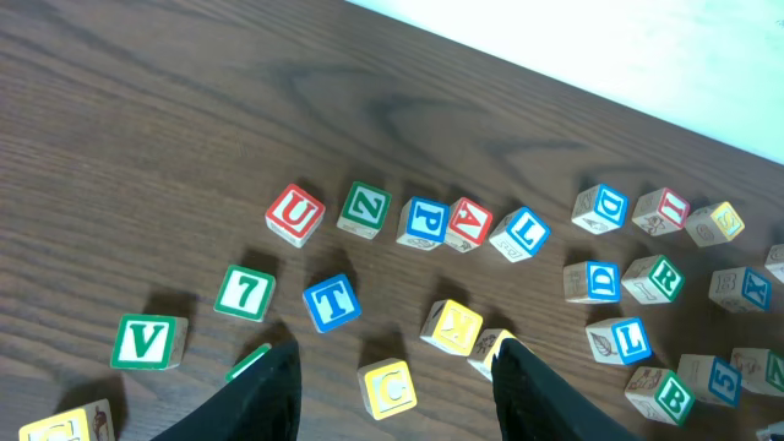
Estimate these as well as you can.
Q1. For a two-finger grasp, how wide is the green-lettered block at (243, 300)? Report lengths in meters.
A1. About 0.031 meters across.

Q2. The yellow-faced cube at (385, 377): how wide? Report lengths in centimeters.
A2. The yellow-faced cube at (385, 377): about 3.2 centimeters.

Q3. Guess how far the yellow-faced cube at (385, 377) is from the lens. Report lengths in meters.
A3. It's roughly 0.258 meters from the lens.

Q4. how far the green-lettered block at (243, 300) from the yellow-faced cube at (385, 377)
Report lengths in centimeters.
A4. ~10.3 centimeters

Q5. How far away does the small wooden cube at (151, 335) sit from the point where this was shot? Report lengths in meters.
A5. Maybe 0.232 meters.

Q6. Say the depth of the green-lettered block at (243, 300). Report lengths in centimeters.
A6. Its depth is about 24.9 centimeters.

